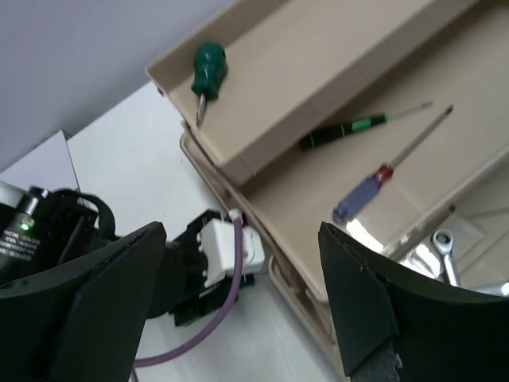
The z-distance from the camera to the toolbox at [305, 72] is 12 inches.
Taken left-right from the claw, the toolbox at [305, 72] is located 2 inches to the right.
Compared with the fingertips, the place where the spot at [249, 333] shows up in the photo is lower.
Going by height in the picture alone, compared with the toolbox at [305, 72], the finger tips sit lower.
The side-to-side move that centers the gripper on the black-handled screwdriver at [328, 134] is 3 inches to the right.
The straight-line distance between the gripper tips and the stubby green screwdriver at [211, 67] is 9 inches.
